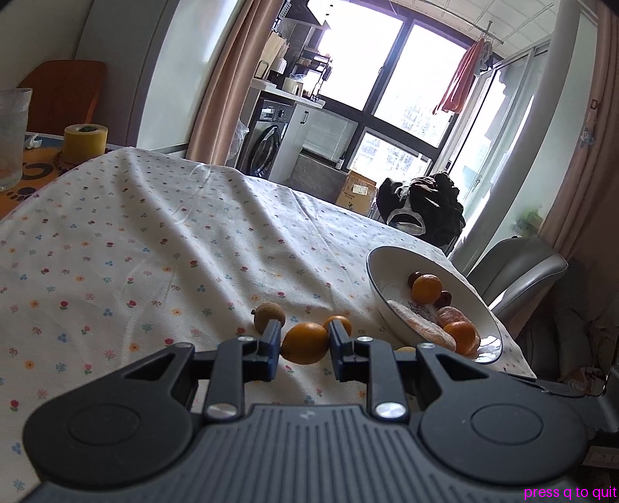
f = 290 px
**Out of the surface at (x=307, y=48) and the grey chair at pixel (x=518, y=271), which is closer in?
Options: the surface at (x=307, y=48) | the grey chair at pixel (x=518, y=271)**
the grey chair at pixel (x=518, y=271)

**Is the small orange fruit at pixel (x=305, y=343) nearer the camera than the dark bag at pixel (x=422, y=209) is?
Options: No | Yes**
Yes

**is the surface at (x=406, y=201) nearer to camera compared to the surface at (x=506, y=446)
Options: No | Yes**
No

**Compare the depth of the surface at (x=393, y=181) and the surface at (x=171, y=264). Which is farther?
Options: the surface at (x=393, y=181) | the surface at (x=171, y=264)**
the surface at (x=393, y=181)

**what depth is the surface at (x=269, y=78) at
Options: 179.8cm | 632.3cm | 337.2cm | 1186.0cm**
179.8cm

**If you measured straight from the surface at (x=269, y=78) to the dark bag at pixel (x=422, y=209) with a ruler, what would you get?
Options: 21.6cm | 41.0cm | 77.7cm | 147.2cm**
147.2cm

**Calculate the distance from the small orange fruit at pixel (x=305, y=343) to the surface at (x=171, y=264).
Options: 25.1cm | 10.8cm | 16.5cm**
16.5cm

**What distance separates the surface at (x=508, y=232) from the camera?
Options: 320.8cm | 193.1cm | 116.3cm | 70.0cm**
116.3cm

